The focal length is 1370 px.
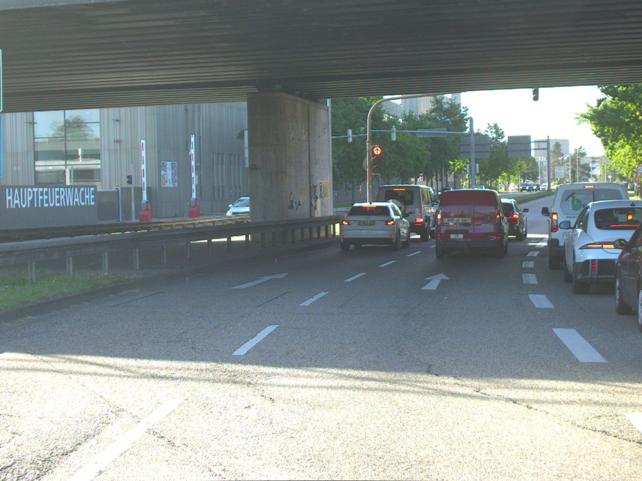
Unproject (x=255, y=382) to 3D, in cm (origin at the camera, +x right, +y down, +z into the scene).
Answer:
(-51, 110, 1070)

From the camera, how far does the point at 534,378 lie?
11.1m

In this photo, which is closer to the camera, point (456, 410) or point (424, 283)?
point (456, 410)

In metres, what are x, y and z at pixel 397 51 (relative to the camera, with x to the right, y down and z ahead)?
(1.99, -4.91, 35.95)

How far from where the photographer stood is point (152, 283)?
21943 mm

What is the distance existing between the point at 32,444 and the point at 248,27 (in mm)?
22631

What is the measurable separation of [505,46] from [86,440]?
1108 inches

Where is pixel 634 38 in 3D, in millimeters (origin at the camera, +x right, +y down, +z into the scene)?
(7634, -4906, 33571)

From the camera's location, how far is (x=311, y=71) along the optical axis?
43541mm

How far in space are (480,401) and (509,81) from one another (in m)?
39.1

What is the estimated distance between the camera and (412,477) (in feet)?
23.7

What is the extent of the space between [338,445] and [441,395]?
7.00 ft

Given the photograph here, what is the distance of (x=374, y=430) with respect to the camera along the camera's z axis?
28.0 ft

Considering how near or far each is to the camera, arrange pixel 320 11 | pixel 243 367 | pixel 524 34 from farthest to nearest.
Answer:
pixel 524 34 > pixel 320 11 > pixel 243 367

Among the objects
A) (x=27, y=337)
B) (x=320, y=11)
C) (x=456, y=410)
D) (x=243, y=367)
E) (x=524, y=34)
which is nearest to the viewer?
(x=456, y=410)

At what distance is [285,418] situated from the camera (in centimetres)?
895

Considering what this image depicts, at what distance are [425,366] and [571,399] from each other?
1859 millimetres

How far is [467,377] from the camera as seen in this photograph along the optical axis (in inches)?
439

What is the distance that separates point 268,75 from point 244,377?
111ft

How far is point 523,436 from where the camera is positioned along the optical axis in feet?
27.6

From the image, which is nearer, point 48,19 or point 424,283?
point 424,283

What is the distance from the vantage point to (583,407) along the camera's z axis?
960 cm

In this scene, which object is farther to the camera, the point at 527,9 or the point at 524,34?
the point at 524,34
